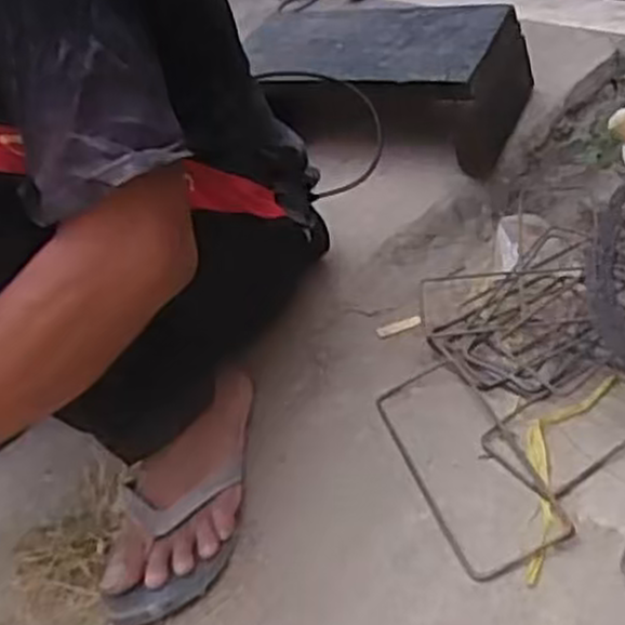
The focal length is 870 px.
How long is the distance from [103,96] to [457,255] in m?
0.576

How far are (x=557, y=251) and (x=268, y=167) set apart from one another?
1.306 ft

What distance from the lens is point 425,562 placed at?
74.7 centimetres

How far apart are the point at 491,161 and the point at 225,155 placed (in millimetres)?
465

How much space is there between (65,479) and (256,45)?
617 mm

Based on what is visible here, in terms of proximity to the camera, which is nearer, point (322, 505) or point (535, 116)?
point (322, 505)

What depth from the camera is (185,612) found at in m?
0.750

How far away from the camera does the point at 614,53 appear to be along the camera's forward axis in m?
1.166

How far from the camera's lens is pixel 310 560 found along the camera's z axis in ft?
2.537

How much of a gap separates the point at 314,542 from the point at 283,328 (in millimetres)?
256

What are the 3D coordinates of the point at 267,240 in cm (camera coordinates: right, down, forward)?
(-5.0, -8.6, 101.5)

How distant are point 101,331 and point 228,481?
0.759ft

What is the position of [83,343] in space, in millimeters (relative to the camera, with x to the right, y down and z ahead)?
(-156, 17, 636)

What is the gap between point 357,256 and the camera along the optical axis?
3.415ft

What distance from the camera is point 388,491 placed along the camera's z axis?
81.1 cm

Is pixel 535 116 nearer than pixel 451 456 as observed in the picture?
No

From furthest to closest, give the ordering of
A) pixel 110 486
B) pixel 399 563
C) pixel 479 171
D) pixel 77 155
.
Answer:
pixel 479 171 > pixel 110 486 > pixel 399 563 > pixel 77 155

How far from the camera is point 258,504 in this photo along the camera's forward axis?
0.835m

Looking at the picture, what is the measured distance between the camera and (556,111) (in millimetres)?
1146

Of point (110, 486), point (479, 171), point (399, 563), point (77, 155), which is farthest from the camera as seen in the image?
point (479, 171)

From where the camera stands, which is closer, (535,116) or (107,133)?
(107,133)

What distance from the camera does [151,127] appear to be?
0.597 meters

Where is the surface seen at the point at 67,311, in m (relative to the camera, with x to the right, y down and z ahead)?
(-0.163, -0.004, 0.614)
